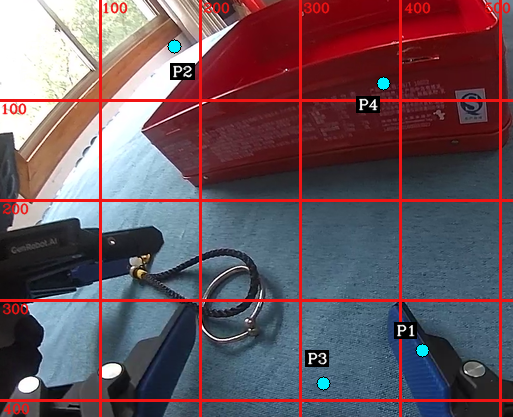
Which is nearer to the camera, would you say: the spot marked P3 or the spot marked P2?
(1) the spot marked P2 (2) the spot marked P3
(2) the spot marked P3
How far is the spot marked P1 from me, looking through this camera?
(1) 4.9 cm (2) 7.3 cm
(2) 7.3 cm
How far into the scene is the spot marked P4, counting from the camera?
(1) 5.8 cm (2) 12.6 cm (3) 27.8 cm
(2) 12.6 cm
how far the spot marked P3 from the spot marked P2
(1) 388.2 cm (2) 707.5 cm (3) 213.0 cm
(3) 213.0 cm
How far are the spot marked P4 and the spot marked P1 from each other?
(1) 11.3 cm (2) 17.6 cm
(1) 11.3 cm
